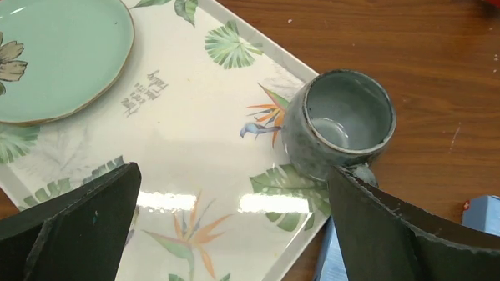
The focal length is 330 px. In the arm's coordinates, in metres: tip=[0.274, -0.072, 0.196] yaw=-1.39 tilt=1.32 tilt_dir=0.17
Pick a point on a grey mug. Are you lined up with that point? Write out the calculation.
Grey mug: at (339, 123)
Where the gripper would land if lowered straight down: (236, 233)
Gap right in the picture: about 0.109 m
Gap up in the picture: about 0.110 m
Picture right, in the arm's axes = (cos(yaw), sin(yaw)) = (cos(-1.39), sin(-1.39)) = (0.180, -0.984)
Picture up, in the arm's axes = (-sin(yaw), cos(yaw)) = (0.984, 0.180)
Move = gap right * picture right + gap up * picture up = 0.109 * (0.180, -0.984) + 0.110 * (0.984, 0.180) = (0.128, -0.087) m
Target = tip + move = (0.274, -0.072) + (0.128, -0.087) = (0.402, -0.159) m
Length of the move = sqrt(0.128^2 + (-0.087)^2) = 0.155 m
Lined up (within 0.02 m)? 0.155 >= 0.02, so no
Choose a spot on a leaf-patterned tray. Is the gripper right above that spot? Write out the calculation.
Leaf-patterned tray: at (227, 215)
Where the gripper would land if lowered straight down: (236, 233)
Gap right in the picture: about -0.008 m
Gap up in the picture: about 0.017 m
Picture right, in the arm's axes = (cos(yaw), sin(yaw)) = (cos(-1.39), sin(-1.39)) = (0.180, -0.984)
Picture up, in the arm's axes = (-sin(yaw), cos(yaw)) = (0.984, 0.180)
Move = gap right * picture right + gap up * picture up = -0.008 * (0.180, -0.984) + 0.017 * (0.984, 0.180) = (0.015, 0.011) m
Target = tip + move = (0.274, -0.072) + (0.015, 0.011) = (0.289, -0.061) m
Length of the move = sqrt(0.015^2 + 0.011^2) = 0.019 m
Lined up (within 0.02 m)? 0.019 < 0.02, so yes
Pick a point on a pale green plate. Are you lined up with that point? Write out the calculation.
Pale green plate: at (55, 42)
Where the gripper would land if lowered straight down: (236, 233)
Gap right in the picture: about -0.217 m
Gap up in the picture: about 0.214 m
Picture right, in the arm's axes = (cos(yaw), sin(yaw)) = (cos(-1.39), sin(-1.39)) = (0.180, -0.984)
Picture up, in the arm's axes = (-sin(yaw), cos(yaw)) = (0.984, 0.180)
Move = gap right * picture right + gap up * picture up = -0.217 * (0.180, -0.984) + 0.214 * (0.984, 0.180) = (0.172, 0.252) m
Target = tip + move = (0.274, -0.072) + (0.172, 0.252) = (0.446, 0.180) m
Length of the move = sqrt(0.172^2 + 0.252^2) = 0.305 m
Lined up (within 0.02 m)? 0.305 >= 0.02, so no
